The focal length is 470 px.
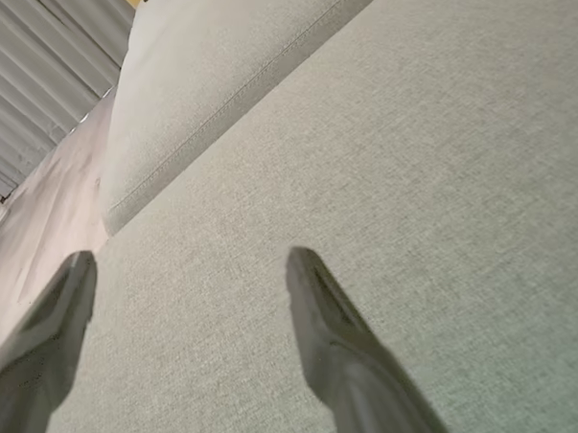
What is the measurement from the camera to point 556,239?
182 mm

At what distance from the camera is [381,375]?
76mm

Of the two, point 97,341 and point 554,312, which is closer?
point 554,312

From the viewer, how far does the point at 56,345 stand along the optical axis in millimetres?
74

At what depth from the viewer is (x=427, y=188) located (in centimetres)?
22.8

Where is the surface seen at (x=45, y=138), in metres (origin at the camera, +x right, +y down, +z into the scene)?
(-2.065, -0.680, 3.729)

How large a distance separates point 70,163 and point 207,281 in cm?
295.2

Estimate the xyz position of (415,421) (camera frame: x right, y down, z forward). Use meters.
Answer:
(0.017, 0.028, 0.069)

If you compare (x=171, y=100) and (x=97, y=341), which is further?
(x=171, y=100)

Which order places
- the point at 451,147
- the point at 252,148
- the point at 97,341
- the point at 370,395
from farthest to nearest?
the point at 252,148
the point at 97,341
the point at 451,147
the point at 370,395

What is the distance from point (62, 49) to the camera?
3.439 metres

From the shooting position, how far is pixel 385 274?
21.1cm

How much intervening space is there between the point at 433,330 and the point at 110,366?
7.83 inches

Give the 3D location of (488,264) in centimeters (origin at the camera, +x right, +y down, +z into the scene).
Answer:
(7.1, 1.8, 18.9)

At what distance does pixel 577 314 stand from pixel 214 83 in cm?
56.1

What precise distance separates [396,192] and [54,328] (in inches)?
7.35

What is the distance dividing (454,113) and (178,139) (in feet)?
1.494

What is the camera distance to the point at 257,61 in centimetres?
62.0

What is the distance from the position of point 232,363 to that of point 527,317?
0.123 m

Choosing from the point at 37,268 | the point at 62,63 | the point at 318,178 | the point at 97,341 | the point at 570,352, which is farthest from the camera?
the point at 62,63

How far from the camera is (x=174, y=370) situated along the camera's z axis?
24.5cm

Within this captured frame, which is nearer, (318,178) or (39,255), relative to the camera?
(318,178)

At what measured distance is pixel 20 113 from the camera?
3576 millimetres
